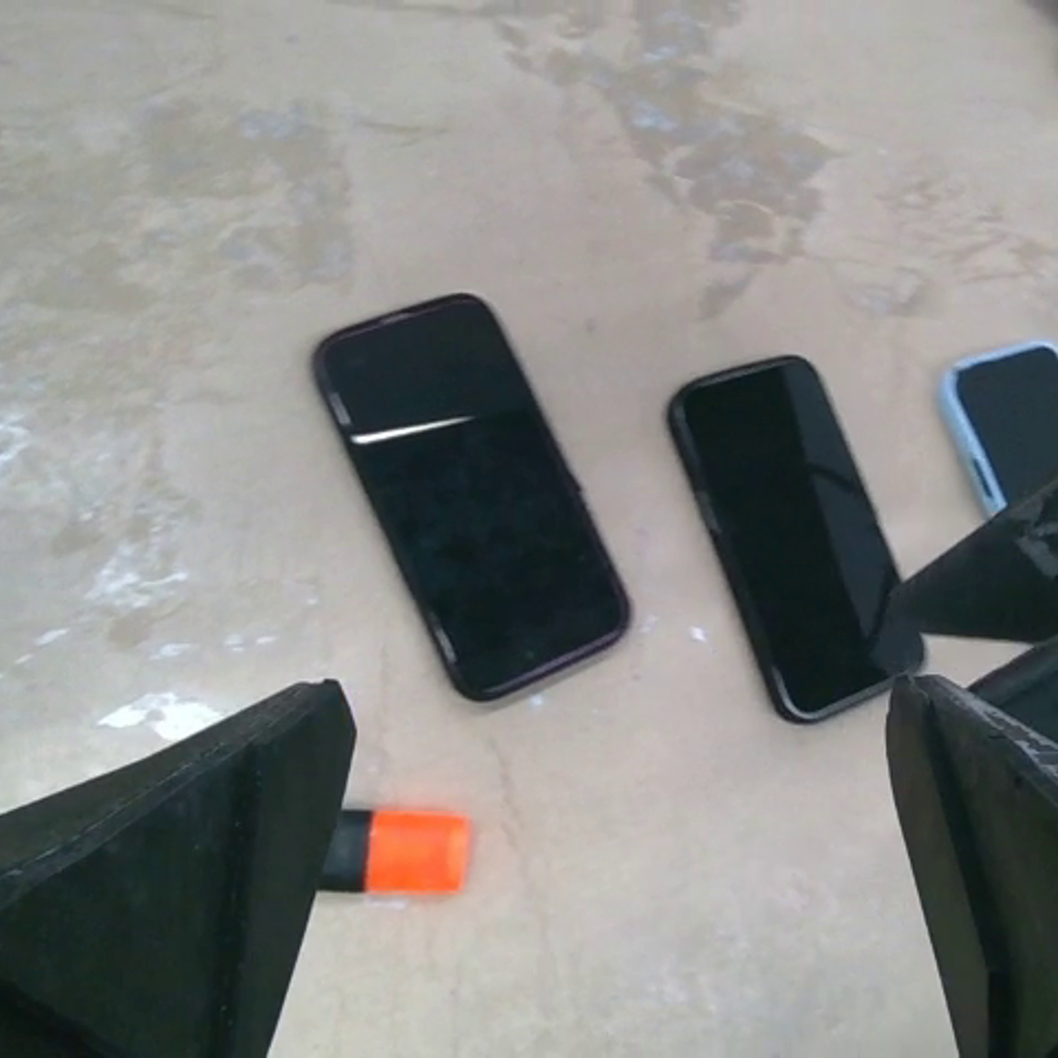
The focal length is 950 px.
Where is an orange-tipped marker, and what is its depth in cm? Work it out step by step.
Location: (400, 849)
Opposite edges: (393, 893), (396, 812)
Size in the image = sqrt((396 - 393)^2 + (893 - 812)^2) = 81 px
Physical size ≈ 2.7 cm
Depth = focal length * physical size / size in the image = 950 * 2.7 / 81 = 31.7 cm
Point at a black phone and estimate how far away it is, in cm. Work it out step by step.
Location: (472, 486)
Opposite edges: (390, 313), (555, 671)
Size in the image = sqrt((555 - 390)^2 + (671 - 313)^2) = 394 px
Physical size ≈ 15.1 cm
Depth = focal length * physical size / size in the image = 950 * 15.1 / 394 = 36.4 cm
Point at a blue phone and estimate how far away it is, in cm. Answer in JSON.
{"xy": [1017, 413], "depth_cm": 45.1}
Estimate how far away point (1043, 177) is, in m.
0.500
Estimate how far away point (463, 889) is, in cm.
34.3
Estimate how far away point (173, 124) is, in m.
0.360
